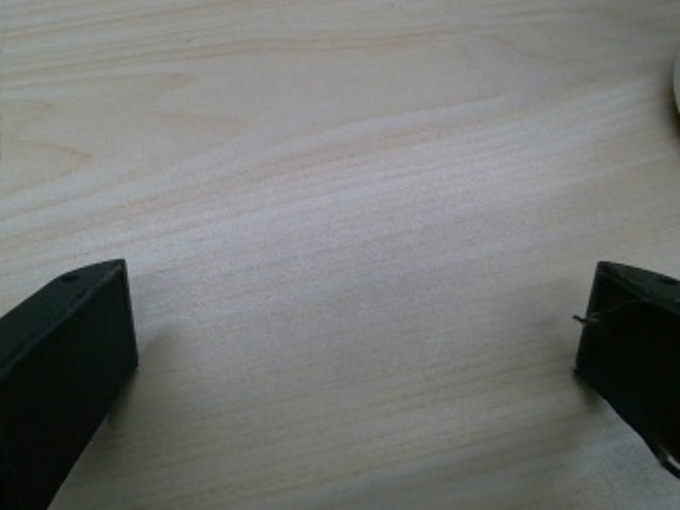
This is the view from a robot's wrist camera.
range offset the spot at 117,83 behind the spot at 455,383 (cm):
3.5
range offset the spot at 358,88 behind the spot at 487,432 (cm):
4.3
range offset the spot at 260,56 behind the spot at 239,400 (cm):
4.8
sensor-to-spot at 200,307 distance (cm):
10.4
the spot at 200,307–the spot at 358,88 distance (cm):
8.0
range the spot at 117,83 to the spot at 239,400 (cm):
10.2
